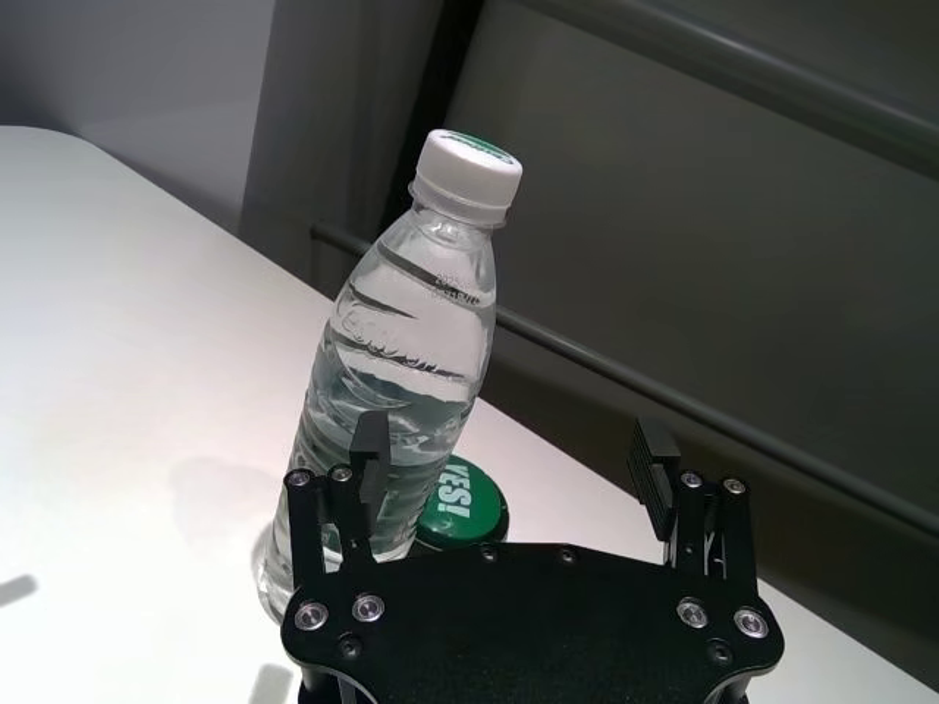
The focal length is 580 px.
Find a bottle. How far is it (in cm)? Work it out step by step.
Position in the image: (388, 390)
Edges: (334, 308), (483, 373)
Size in the image = √((483 - 334)² + (373 - 308)²) = 163 px
Actual size ≈ 5.4 cm
Distance = focal length × actual size / size in the image = 580 × 5.4 / 163 = 19.2 cm
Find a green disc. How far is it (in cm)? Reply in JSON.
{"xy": [457, 515], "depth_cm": 31.1}
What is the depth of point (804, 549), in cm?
93.8
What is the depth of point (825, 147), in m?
0.71
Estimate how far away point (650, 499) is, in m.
0.16
